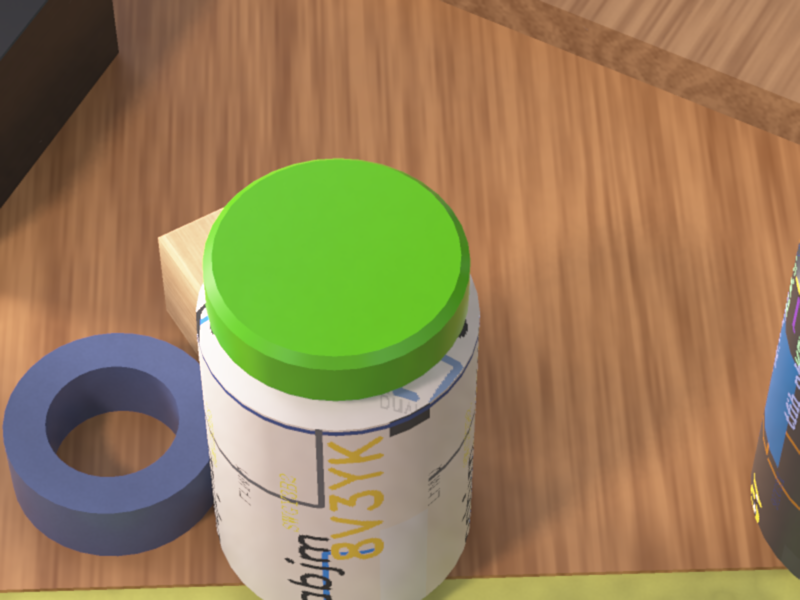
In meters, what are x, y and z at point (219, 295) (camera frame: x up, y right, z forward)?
(0.001, -0.037, 0.522)

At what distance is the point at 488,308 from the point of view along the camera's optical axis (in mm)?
651

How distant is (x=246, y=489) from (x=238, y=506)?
11mm

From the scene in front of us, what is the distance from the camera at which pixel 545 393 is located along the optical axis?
2.085ft

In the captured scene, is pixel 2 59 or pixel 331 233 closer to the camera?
pixel 331 233

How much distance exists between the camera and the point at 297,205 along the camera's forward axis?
536 mm

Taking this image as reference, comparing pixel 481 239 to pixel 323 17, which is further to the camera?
pixel 323 17

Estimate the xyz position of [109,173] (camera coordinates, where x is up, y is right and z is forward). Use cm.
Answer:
(3.4, -7.8, 67.8)

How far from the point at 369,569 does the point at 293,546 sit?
0.02 meters

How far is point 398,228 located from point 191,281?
0.325 ft

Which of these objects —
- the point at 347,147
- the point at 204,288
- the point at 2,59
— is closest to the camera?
the point at 204,288

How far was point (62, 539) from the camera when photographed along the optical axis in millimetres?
605

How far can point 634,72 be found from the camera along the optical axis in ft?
2.29

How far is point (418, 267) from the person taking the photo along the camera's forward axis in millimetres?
526

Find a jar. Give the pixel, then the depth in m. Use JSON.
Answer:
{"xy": [339, 382], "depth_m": 0.516}

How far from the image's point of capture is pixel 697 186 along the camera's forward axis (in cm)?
67.6

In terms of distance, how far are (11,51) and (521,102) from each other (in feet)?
0.46

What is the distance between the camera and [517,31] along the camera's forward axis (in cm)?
71.0
